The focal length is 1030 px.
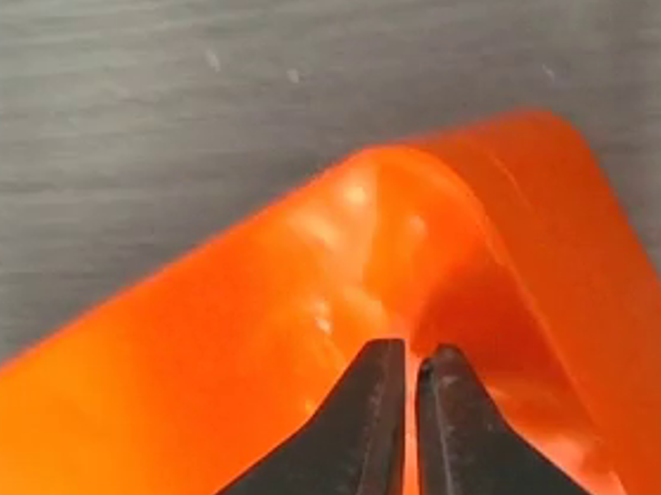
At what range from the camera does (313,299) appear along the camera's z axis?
15.3cm

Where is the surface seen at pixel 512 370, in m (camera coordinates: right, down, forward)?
(0.025, 0.017, 0.137)

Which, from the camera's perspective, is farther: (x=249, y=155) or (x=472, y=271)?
(x=249, y=155)

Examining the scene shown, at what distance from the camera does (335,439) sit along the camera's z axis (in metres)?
0.105

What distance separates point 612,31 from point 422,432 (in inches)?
4.26

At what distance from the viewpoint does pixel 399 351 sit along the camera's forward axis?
0.140 metres

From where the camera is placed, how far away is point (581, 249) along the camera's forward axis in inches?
6.40

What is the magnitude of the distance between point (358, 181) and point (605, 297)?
0.046 m

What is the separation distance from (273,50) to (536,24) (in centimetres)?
6.0

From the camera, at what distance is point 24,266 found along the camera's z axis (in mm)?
276

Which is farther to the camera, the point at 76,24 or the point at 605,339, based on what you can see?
the point at 76,24

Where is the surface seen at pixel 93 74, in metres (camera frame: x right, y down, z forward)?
(-0.056, -0.042, 0.253)

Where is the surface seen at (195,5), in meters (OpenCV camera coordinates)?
(-0.030, -0.055, 0.236)

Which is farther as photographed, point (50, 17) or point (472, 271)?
point (50, 17)

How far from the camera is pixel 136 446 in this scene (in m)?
0.177

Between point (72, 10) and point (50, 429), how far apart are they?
111 millimetres

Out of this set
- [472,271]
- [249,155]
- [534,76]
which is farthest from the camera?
[249,155]

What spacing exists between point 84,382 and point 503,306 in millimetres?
81

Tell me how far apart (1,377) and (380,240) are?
3.37 inches

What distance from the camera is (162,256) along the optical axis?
10.03 inches

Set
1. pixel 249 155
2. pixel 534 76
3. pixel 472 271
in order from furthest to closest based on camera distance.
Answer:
pixel 249 155, pixel 534 76, pixel 472 271

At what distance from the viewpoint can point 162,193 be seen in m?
0.251

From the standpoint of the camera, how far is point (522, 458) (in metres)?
0.096
